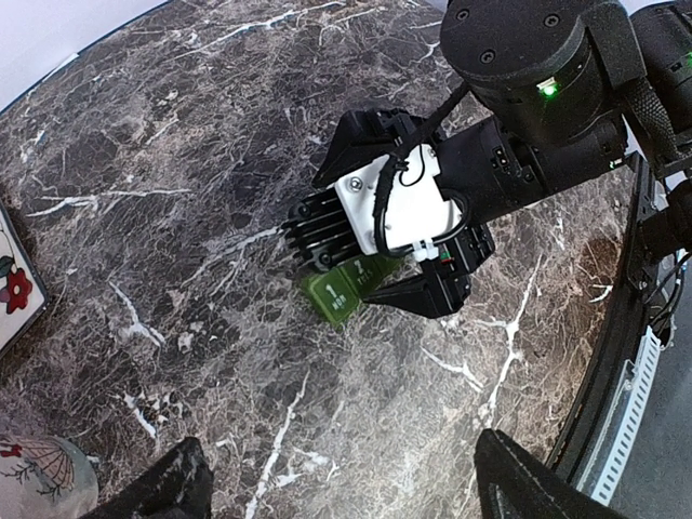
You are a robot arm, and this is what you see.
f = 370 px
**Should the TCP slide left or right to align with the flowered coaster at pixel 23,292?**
Looks like left.

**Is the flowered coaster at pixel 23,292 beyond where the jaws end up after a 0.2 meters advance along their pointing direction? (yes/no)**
no

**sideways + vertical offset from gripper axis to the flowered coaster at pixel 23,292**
It's 0.265 meters to the left and 0.031 meters down in the gripper's frame.

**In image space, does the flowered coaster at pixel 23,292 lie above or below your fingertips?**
In the picture, the flowered coaster at pixel 23,292 is above the fingertips.

